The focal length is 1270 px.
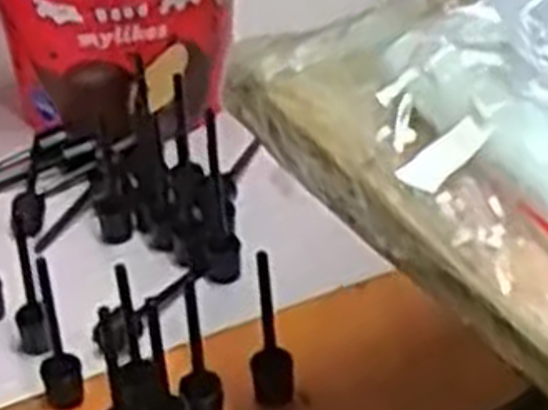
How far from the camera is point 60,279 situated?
54.2cm

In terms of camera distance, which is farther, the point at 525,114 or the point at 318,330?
the point at 318,330

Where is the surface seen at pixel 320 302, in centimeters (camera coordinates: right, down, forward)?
(1.8, 3.8, 49.9)

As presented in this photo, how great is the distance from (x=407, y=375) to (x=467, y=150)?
0.489ft

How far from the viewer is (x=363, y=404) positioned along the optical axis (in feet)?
1.487

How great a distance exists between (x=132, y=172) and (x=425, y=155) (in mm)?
259

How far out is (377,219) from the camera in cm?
33.1

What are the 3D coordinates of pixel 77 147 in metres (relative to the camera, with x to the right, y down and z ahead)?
(-0.090, -0.026, 0.578)

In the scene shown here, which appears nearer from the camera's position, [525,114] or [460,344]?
[525,114]

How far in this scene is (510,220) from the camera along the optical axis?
1.016ft

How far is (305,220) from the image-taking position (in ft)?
1.815

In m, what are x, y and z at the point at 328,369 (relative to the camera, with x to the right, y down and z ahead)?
(0.020, 0.059, 0.464)

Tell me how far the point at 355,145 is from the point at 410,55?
1.20 inches

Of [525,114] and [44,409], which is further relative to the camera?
[44,409]

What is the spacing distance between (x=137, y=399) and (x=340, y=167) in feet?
0.441

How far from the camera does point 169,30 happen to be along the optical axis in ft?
1.836

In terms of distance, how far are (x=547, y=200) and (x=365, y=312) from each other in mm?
187

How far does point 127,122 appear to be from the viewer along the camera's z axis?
563 mm

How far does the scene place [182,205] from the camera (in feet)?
1.763

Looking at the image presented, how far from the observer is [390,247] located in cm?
33.7
